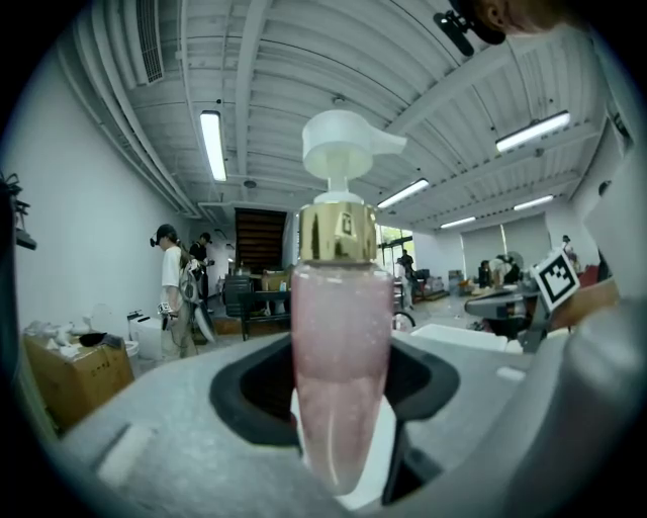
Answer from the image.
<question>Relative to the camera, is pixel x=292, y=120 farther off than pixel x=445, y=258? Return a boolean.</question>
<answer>false</answer>
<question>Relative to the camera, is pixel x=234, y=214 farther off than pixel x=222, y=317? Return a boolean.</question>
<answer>true</answer>
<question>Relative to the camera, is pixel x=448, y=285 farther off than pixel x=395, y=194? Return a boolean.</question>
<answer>true</answer>
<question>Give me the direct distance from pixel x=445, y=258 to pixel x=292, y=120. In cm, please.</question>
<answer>662 cm</answer>
